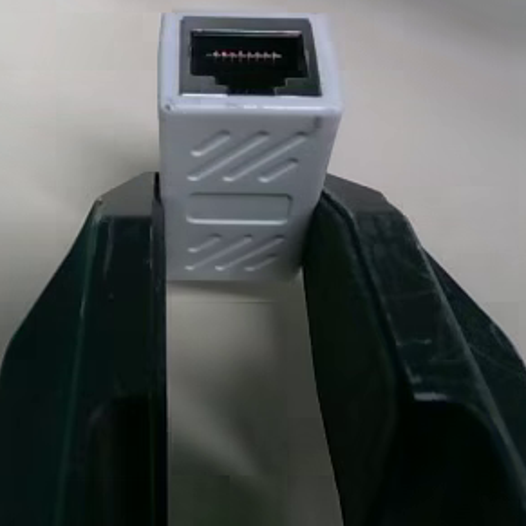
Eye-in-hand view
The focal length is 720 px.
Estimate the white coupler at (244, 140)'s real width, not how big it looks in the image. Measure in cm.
I'd put it at 2.0 centimeters.
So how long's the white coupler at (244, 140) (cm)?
About 3.6 centimeters, I think.
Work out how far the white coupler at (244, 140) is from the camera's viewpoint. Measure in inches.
I'd say 3.2 inches.
